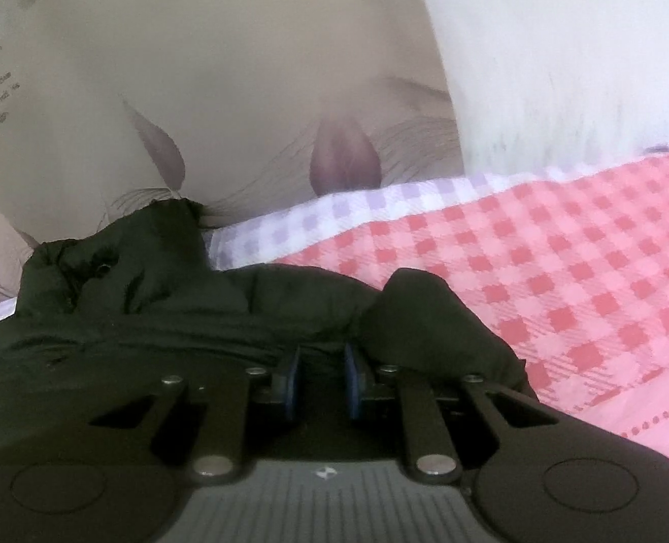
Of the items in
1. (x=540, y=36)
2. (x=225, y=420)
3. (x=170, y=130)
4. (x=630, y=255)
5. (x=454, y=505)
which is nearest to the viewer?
(x=454, y=505)

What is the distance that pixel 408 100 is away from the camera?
0.255m

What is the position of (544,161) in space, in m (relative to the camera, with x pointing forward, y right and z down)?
(0.271, 0.175, -0.091)

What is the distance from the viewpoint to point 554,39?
0.695 feet

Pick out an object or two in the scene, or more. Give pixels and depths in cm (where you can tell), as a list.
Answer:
- sheet [583, 281]: 14.9 cm
- dark jacket [152, 312]

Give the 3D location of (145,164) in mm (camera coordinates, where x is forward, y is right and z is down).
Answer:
(305, -172, -98)

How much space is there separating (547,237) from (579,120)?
151 millimetres

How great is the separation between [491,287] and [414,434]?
121 mm

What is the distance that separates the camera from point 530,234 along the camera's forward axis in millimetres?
188

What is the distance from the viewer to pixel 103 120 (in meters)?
0.278

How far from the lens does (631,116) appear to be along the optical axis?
22.9cm

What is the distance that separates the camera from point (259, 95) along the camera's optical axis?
0.832 ft

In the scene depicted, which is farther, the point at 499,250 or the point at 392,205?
the point at 392,205

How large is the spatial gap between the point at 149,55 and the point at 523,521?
1.055 ft

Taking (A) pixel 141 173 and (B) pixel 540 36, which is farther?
(A) pixel 141 173

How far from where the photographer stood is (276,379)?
9.3cm

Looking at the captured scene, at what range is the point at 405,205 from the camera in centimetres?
25.1

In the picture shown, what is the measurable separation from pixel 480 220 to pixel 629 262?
93mm
